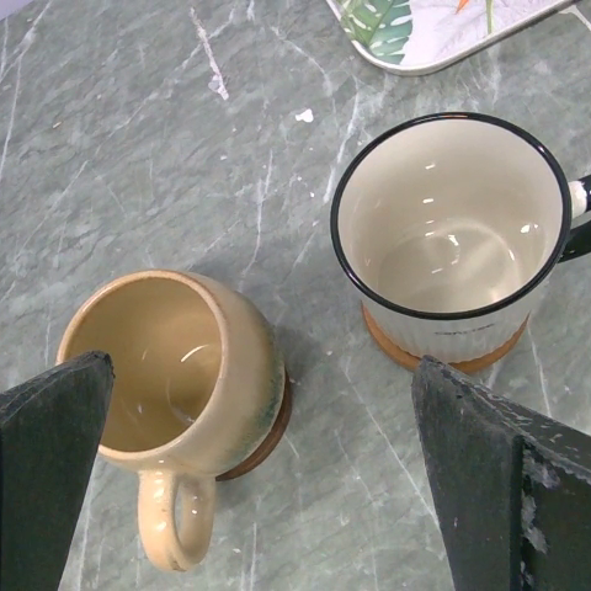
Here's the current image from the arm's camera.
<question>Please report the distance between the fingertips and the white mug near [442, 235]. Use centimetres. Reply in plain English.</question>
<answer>Close to 17.3 centimetres.</answer>
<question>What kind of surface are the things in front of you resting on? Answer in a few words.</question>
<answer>A grey marble-patterned surface</answer>
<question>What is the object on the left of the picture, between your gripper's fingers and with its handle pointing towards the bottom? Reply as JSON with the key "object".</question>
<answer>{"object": "mug"}</answer>
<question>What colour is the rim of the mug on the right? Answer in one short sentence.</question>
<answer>The rim of that mug is black.</answer>
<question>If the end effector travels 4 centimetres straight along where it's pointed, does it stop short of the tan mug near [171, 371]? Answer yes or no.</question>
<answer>Yes.</answer>
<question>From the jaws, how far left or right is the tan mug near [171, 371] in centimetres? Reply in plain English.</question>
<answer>5.7 centimetres left or so.</answer>
